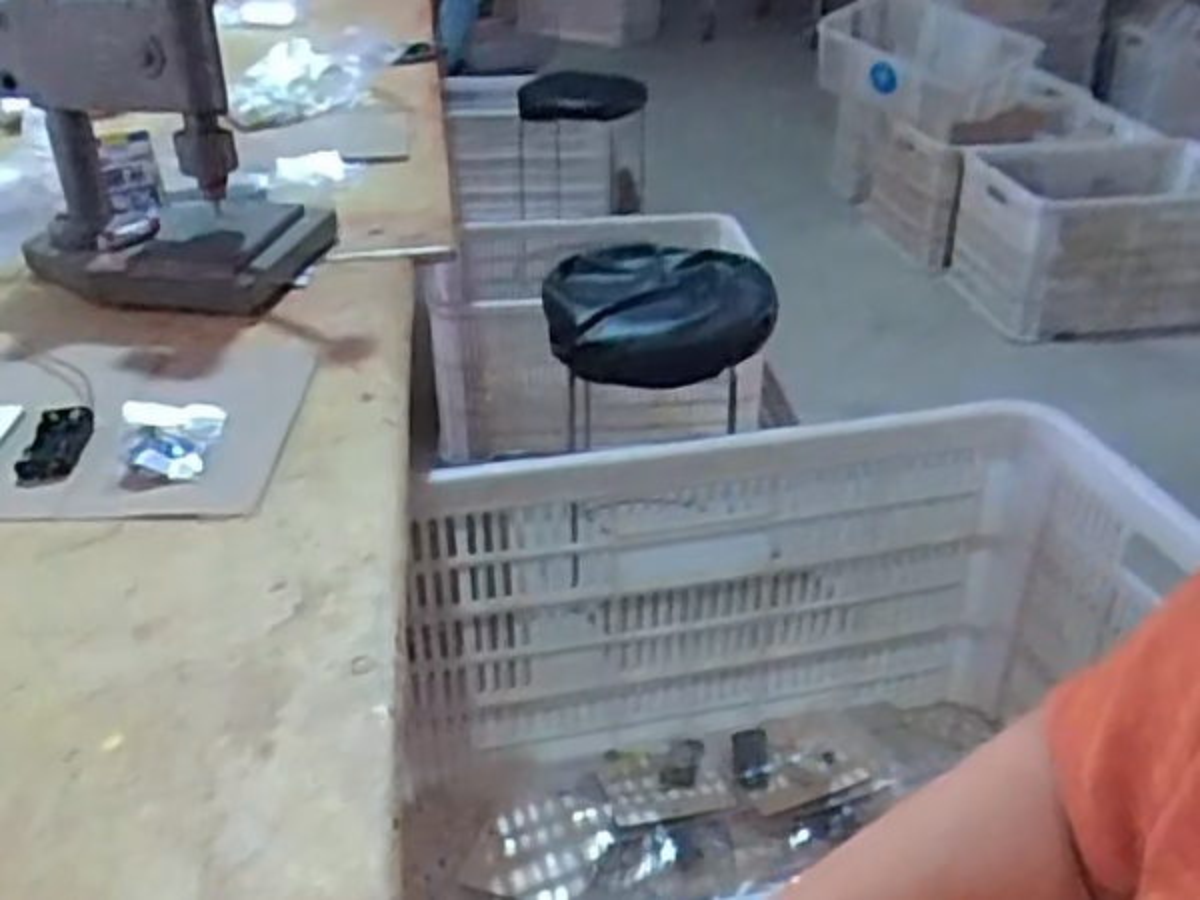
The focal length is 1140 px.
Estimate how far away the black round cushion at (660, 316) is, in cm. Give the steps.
Opposite edges: (542, 304), (777, 320)
Physical span ≈ 32.4 cm
Span in pixels = √((777 - 542)² + (320 - 304)²) = 236 px
Distance = focal length × physical span / span in pixels = 1140 × 32.4 / 236 = 156.5 cm
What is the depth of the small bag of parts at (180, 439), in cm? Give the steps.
Opposite edges: (123, 419), (227, 419)
Physical span ≈ 6.1 cm
Span in pixels = 227 - 123 = 104 px
Distance = focal length × physical span / span in pixels = 1140 × 6.1 / 104 = 66.9 cm
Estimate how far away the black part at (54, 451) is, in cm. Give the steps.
Opposite edges: (77, 405), (34, 486)
Physical span ≈ 5.3 cm
Span in pixels = √((77 - 34)² + (486 - 405)²) = 92 px
Distance = focal length × physical span / span in pixels = 1140 × 5.3 / 92 = 65.7 cm
